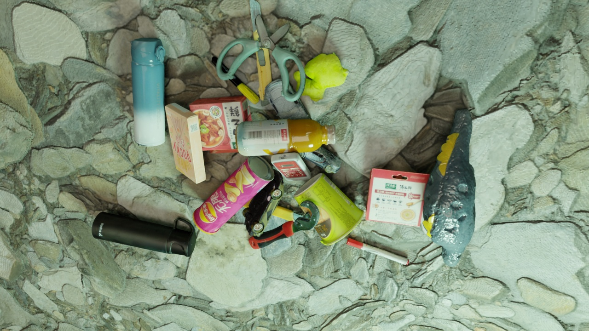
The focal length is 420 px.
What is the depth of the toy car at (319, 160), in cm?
86.0
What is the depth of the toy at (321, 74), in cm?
79.6
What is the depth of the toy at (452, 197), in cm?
81.7
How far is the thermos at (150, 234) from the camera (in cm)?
103.9
